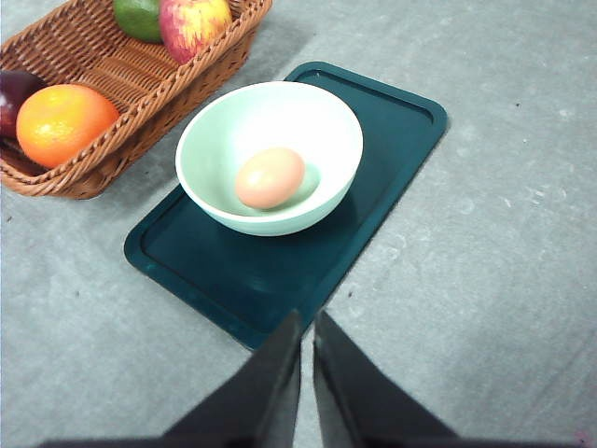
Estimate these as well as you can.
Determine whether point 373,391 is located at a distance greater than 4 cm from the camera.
yes
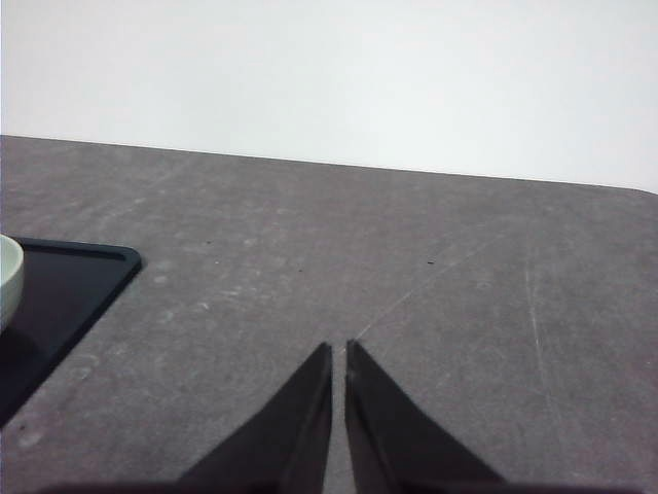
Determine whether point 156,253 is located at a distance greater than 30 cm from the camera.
yes
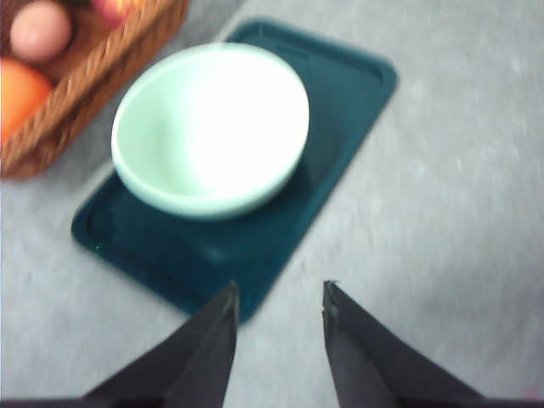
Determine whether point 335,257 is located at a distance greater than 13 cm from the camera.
yes
